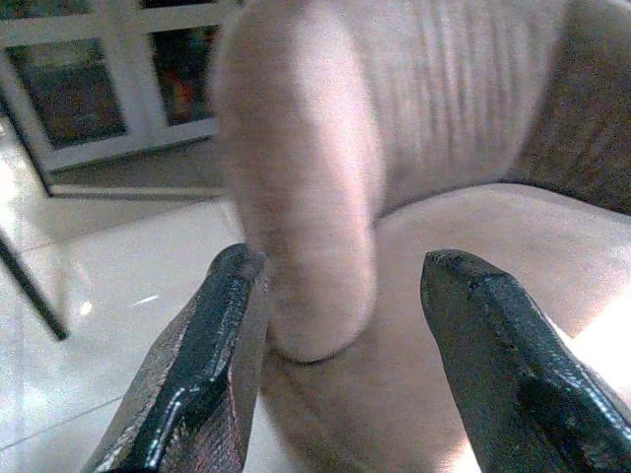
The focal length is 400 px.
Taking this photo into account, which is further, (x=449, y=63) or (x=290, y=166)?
(x=449, y=63)

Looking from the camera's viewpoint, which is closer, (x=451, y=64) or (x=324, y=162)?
(x=324, y=162)

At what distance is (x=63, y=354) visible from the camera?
34.69 inches

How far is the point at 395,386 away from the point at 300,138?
29.1 centimetres

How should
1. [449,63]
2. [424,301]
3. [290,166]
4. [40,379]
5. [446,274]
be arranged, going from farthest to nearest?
[40,379] → [449,63] → [290,166] → [424,301] → [446,274]

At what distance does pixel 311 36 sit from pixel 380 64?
0.140m

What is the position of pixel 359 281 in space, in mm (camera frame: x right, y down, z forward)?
(49, 51, 421)

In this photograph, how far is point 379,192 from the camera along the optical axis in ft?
2.002

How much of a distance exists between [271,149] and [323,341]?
8.07 inches

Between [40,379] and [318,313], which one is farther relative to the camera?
[40,379]

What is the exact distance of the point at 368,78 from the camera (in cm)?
52.4

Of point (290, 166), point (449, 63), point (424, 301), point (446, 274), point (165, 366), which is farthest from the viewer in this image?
point (449, 63)

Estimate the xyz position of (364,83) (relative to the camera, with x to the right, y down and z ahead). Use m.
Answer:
(0.066, -0.191, 0.510)

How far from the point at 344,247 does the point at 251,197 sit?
0.336ft

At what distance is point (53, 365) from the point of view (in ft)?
2.835

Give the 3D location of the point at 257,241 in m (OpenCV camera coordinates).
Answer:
(-0.054, 0.009, 0.393)

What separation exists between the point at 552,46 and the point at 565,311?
1.453ft

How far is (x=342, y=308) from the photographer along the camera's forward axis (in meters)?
0.412

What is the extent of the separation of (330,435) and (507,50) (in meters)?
0.632

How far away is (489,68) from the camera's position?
64.5cm

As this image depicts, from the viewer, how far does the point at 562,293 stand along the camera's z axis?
53.4 centimetres

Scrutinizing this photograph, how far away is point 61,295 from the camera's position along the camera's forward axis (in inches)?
38.83

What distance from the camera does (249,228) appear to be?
395 mm
